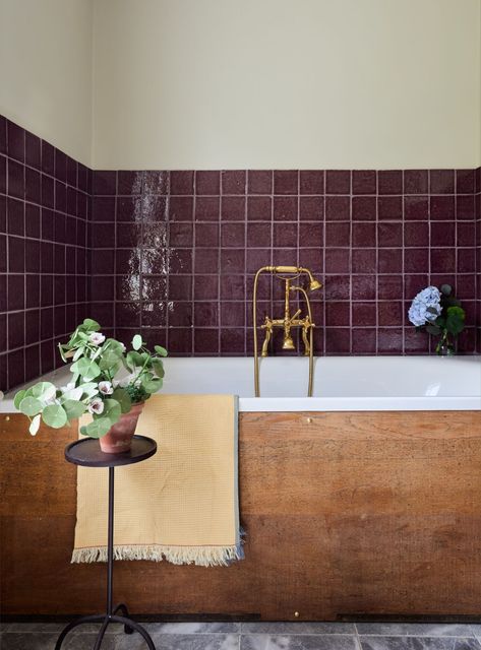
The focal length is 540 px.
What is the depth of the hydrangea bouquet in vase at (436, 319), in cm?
253.3
